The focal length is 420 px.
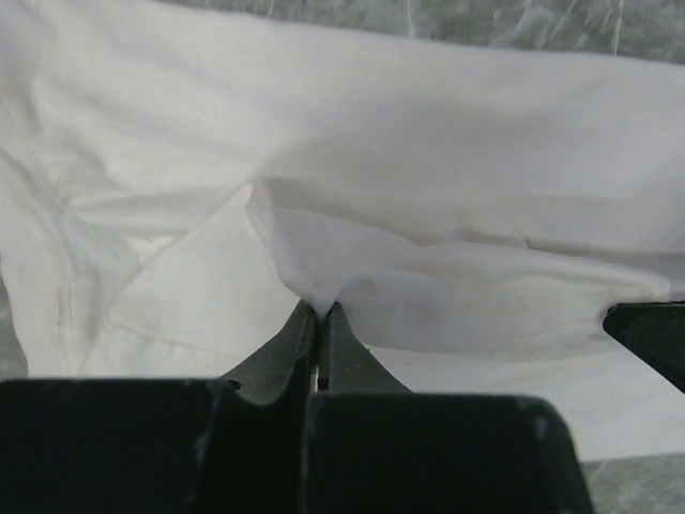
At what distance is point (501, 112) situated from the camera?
8.34 inches

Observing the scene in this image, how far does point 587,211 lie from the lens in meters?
0.230

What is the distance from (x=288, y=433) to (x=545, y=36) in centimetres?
22.6

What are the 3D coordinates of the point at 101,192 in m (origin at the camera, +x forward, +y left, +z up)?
(0.190, 0.109, 0.031)

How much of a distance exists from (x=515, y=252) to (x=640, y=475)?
0.730 ft

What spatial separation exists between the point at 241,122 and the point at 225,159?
0.018 meters

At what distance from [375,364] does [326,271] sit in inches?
4.53

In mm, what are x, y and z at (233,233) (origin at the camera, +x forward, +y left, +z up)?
(205, 52, 13)

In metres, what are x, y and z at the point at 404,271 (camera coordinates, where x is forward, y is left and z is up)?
(0.210, -0.032, -0.006)

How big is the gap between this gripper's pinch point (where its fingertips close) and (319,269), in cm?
5.5

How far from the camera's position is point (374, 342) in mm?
210

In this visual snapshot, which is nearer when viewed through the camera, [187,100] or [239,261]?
[187,100]

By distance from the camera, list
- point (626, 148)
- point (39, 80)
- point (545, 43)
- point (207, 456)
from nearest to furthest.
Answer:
point (207, 456)
point (39, 80)
point (545, 43)
point (626, 148)

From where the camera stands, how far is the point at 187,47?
0.181 m

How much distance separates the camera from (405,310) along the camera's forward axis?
211 mm

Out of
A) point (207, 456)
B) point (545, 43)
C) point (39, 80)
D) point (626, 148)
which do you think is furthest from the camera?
point (626, 148)

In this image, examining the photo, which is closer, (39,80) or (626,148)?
(39,80)

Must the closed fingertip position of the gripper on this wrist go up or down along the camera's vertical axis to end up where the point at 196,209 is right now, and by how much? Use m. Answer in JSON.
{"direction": "up", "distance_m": 0.042}

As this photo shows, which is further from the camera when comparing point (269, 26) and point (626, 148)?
point (626, 148)

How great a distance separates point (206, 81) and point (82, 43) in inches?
2.00

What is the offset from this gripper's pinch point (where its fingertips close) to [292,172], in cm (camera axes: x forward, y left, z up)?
(5.1, 1.7, 5.9)

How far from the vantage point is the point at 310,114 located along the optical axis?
7.72 inches

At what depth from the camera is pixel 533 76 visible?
0.684 ft

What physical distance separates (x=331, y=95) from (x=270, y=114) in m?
0.030

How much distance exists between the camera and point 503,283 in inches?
8.91

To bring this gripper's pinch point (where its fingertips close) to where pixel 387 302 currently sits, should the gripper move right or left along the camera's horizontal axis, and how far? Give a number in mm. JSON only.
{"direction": "right", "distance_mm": 29}

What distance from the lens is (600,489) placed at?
12.01 inches
